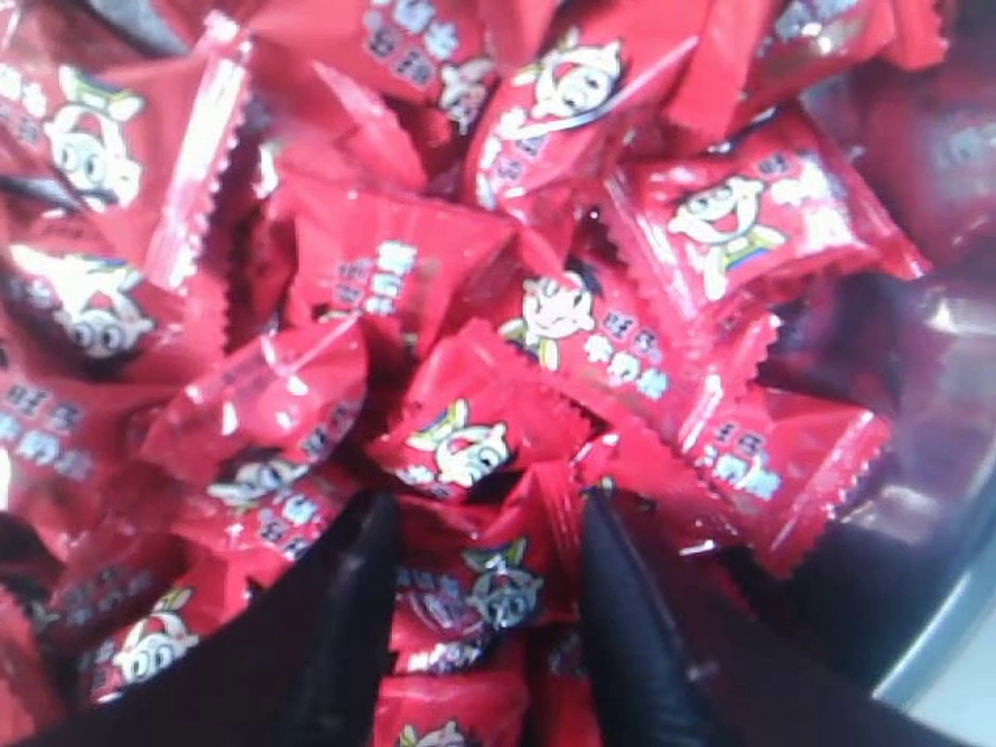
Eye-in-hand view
The red candy wrapper at (271,411) lies to the gripper's left.
To bring the jaws onto the red candy wrapper at (271,411) vertically in the wrist view, the gripper should travel 2.7 cm up.
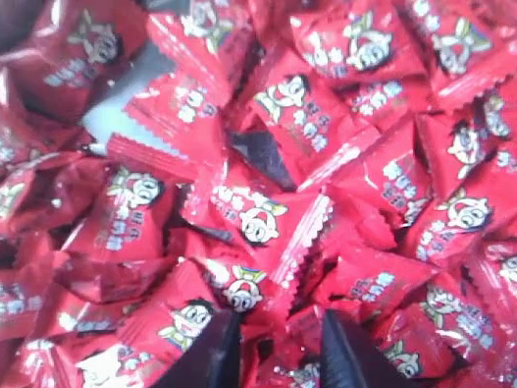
The red candy wrapper at (356,41) lies to the gripper's right.
To bring the jaws onto the red candy wrapper at (356,41) vertically in the wrist view, the gripper should travel 7.0 cm up.
